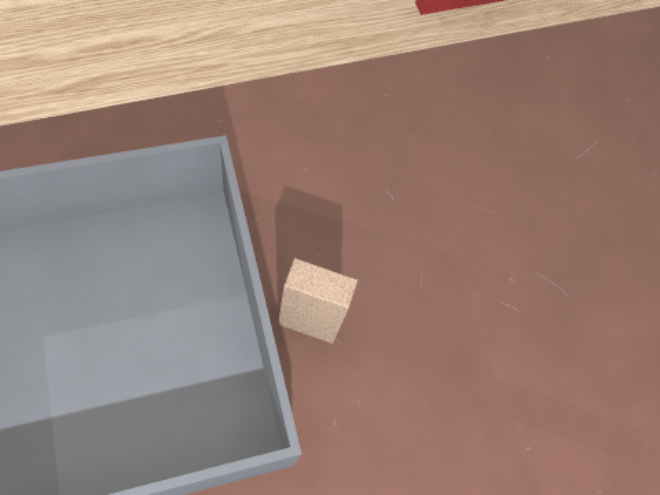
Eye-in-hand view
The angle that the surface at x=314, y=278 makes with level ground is 0°.
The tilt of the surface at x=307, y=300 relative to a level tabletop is 89°.
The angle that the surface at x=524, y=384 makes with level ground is 0°.
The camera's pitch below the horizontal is 66°.
